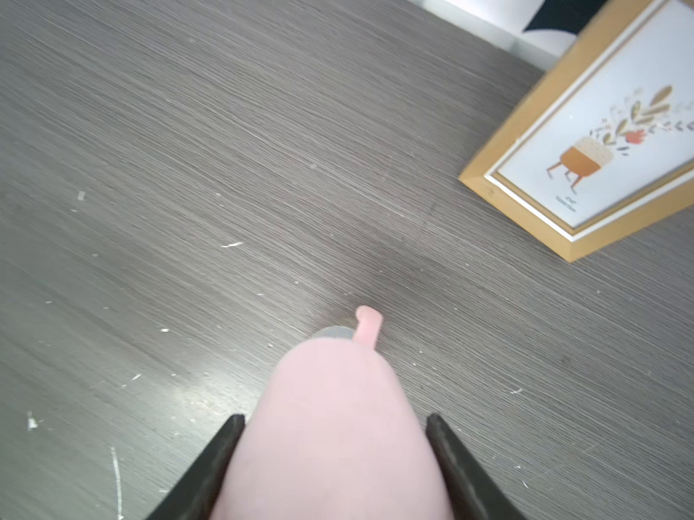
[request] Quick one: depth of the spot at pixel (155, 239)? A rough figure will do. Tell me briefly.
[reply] It's roughly 327 millimeters from the lens.
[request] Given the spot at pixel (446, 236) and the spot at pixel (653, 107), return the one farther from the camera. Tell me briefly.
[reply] The spot at pixel (446, 236) is further.
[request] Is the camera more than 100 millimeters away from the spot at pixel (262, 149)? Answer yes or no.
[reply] yes
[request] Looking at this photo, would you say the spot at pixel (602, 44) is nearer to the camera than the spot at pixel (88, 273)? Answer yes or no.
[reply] yes
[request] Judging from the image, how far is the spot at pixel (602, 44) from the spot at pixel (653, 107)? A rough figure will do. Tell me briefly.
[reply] Roughly 55 millimeters in a straight line.
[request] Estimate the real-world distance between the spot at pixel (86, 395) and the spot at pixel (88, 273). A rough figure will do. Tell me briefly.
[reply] Around 128 millimeters.
